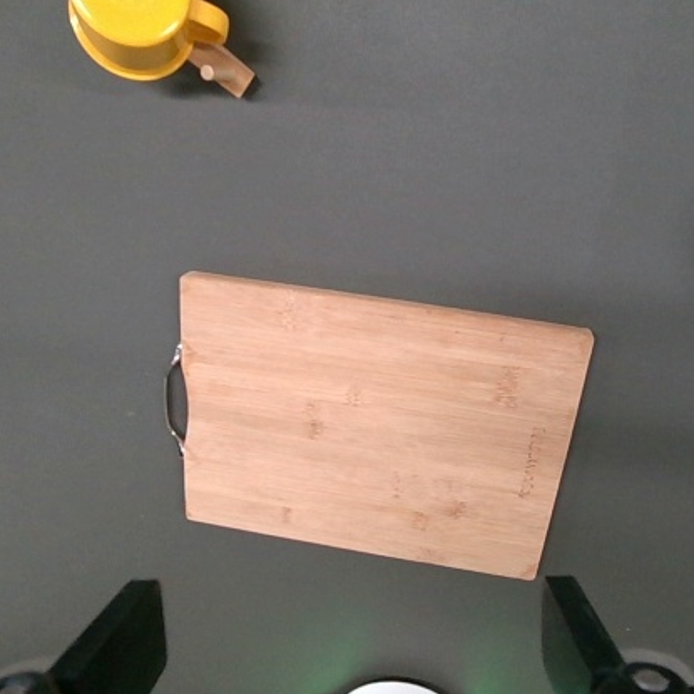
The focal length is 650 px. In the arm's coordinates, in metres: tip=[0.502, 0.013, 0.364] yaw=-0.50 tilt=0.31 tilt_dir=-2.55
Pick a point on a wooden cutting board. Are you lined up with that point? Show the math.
Wooden cutting board: pixel (382, 425)
Spot straight below the gripper: (450, 289)
Error right in the picture ≈ -0.056 m
Error up in the picture ≈ -0.115 m
Picture right, in the arm's axes = (cos(yaw), sin(yaw)) = (cos(-0.50), sin(-0.50)) = (0.878, -0.479)
Picture up, in the arm's axes = (-sin(yaw), cos(yaw)) = (0.479, 0.878)
Move = error right * picture right + error up * picture up = -0.056 * (0.878, -0.479) + (-0.115) * (0.479, 0.878) = (-0.104, -0.074) m
New position = tip + move = (0.502, 0.013) + (-0.104, -0.074) = (0.398, -0.061) m
Distance to move = sqrt((-0.104)^2 + (-0.074)^2) = 0.128 m
Lined up (within 0.02 m)? 0.128 >= 0.02, so no
